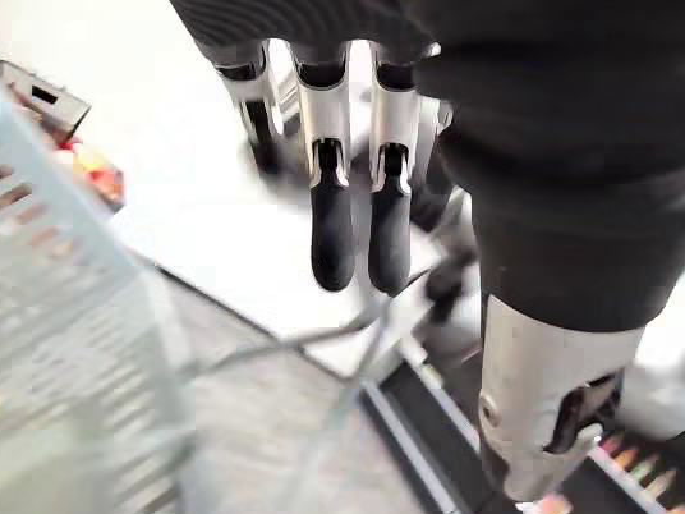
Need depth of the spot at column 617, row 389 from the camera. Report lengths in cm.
8.2 cm
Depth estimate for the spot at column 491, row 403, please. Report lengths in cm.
8.9 cm
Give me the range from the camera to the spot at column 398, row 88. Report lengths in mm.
124 mm
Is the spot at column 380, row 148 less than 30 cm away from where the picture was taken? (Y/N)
Y
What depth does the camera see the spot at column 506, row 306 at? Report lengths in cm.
7.5 cm
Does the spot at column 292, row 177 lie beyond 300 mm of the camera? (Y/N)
N
